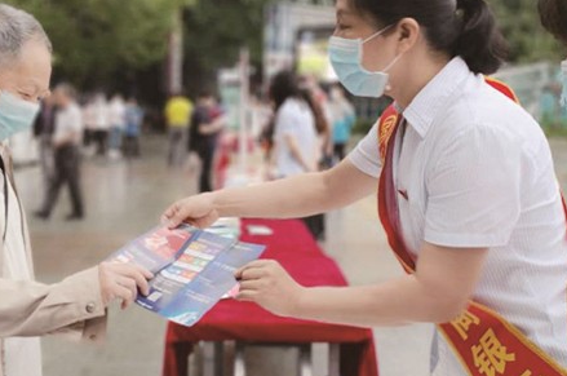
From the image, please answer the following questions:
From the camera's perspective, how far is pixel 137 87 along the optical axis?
125 feet

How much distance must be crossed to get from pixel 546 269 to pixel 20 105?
123 cm

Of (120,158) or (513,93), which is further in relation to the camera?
(120,158)

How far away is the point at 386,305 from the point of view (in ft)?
5.41

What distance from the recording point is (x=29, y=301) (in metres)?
1.83

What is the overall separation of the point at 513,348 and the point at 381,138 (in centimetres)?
60

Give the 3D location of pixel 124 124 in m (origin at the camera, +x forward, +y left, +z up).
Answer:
(22.03, 3.99, 1.59)

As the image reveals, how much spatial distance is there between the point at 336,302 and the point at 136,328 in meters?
4.47

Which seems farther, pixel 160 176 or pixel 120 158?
pixel 120 158

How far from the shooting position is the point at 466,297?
1631 millimetres

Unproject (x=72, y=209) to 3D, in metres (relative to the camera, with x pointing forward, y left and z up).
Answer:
(10.99, 2.65, -0.28)

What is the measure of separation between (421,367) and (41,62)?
3.63 metres

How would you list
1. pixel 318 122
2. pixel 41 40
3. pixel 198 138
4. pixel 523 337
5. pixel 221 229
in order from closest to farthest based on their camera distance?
pixel 523 337 < pixel 41 40 < pixel 221 229 < pixel 318 122 < pixel 198 138

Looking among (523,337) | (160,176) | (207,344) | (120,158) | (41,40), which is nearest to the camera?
(523,337)

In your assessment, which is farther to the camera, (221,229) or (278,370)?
(278,370)

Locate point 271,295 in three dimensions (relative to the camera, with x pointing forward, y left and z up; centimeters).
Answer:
(175, 2, -21)

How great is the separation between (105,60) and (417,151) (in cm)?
2130

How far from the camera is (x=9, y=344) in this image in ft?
6.80

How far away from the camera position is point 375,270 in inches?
301

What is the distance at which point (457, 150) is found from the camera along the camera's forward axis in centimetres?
165

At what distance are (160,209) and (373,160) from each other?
966cm

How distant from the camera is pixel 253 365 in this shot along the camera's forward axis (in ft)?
14.9

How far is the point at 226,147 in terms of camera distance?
12752 millimetres
